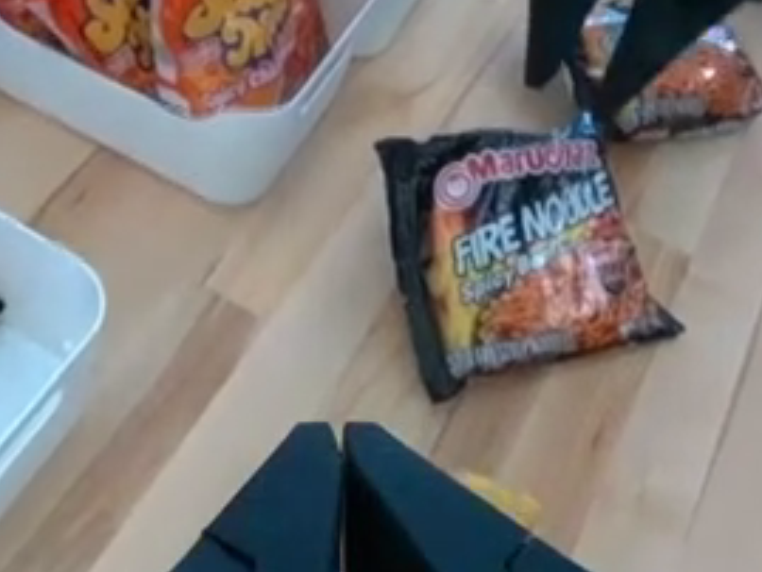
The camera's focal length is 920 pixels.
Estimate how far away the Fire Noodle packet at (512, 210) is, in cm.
45.2
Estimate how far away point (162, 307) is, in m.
0.46
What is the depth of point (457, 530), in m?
0.08
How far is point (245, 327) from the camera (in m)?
0.46
